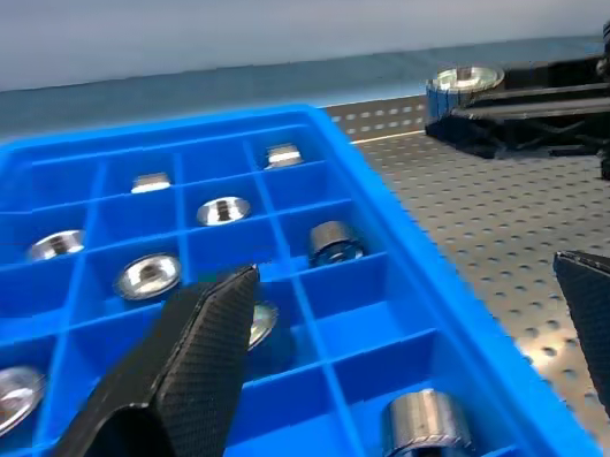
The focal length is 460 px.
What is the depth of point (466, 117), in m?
0.166
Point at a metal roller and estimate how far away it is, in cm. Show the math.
Position in the image: (426, 435)
Opposite edges: (384, 447), (466, 419)
Span in the image = √((466 − 384)² + (447 − 419)²) = 87 px
Physical span ≈ 3.1 cm
Depth = focal length × physical span ÷ span in the image = 460 × 3.1 ÷ 87 = 16.4 cm
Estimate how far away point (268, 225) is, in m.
0.253
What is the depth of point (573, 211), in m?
0.373
